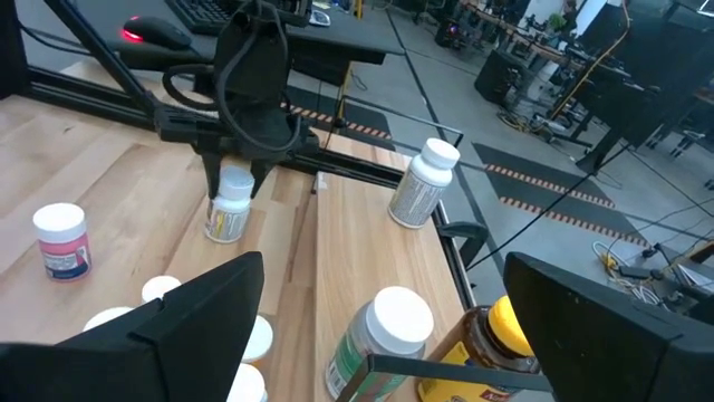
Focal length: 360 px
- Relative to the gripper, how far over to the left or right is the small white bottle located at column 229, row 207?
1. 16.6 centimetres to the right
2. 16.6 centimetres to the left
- 2.
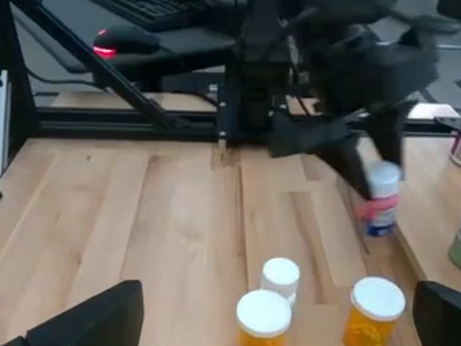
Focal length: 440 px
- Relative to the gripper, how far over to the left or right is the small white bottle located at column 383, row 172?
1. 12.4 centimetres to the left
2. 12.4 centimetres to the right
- 2.
